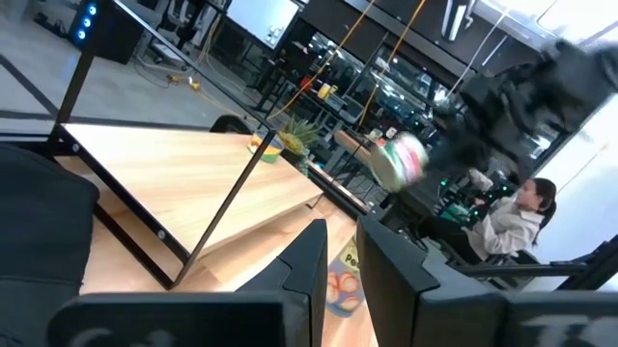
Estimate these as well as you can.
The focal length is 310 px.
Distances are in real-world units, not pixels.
Input: Straight-line distance, pixel (266, 57) to pixel (454, 122)?
Output: Estimated: 3.91 m.
Input: Straight-line distance, pixel (327, 101) to pixel (351, 103)?
Output: Estimated: 0.35 m.
Input: Straight-line distance, pixel (388, 105) to pixel (246, 258)?
Output: Estimated: 3.71 m.
Input: Is pixel (266, 57) less than 2 m out from the lens? (Y/N)
Output: N
